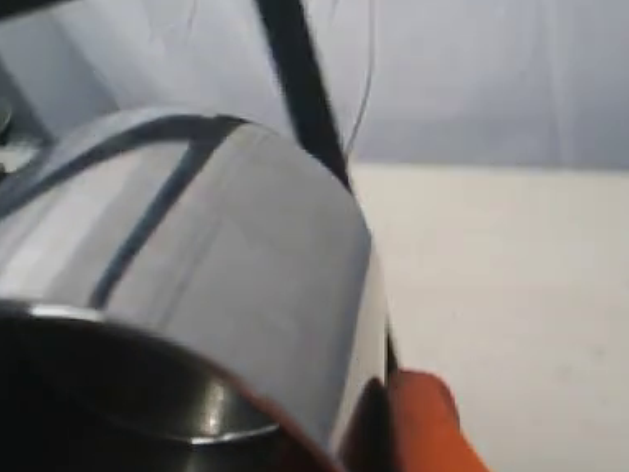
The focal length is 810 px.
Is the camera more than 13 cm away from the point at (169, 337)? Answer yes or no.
no
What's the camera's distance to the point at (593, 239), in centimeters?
55.5 cm
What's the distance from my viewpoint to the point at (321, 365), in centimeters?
9.7 cm
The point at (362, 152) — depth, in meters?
0.812 m
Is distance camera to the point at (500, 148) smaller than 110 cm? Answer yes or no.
yes
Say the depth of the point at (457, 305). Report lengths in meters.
0.533 m
